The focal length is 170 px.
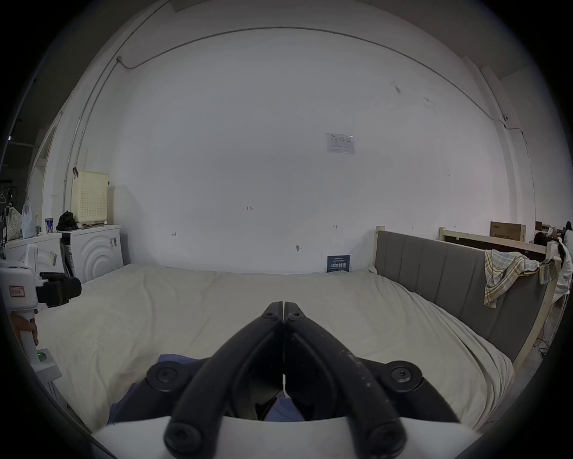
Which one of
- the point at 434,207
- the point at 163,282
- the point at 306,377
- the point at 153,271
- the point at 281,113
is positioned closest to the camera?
the point at 306,377

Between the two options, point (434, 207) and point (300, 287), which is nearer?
point (300, 287)

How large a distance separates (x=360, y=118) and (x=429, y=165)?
32.02 inches

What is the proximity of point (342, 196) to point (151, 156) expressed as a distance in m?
1.653

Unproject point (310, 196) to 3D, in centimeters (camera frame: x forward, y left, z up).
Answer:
(116.8, -16.7, 23.7)

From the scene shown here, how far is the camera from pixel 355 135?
3.735 feet

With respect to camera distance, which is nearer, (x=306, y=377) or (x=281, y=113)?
(x=306, y=377)

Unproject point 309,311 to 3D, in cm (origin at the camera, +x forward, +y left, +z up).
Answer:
(65.2, -9.3, -34.0)

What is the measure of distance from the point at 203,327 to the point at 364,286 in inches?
31.96

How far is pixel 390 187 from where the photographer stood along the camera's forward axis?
118.1 centimetres

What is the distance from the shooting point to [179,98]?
1.039 metres

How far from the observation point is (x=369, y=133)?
44.84 inches

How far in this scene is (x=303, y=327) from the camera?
75 millimetres

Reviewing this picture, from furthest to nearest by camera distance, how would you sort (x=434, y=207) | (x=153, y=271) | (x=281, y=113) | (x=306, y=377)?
1. (x=434, y=207)
2. (x=281, y=113)
3. (x=153, y=271)
4. (x=306, y=377)

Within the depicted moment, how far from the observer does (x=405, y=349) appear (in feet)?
1.143

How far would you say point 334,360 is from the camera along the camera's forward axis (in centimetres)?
5.1

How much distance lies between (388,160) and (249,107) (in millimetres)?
1205

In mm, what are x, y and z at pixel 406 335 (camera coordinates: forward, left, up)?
(403, -403, -355)

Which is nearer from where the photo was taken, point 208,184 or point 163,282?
point 163,282

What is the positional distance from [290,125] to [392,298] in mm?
1288

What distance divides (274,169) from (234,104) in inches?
26.82

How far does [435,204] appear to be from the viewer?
3.951ft

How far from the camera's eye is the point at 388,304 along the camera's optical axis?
61.5 centimetres
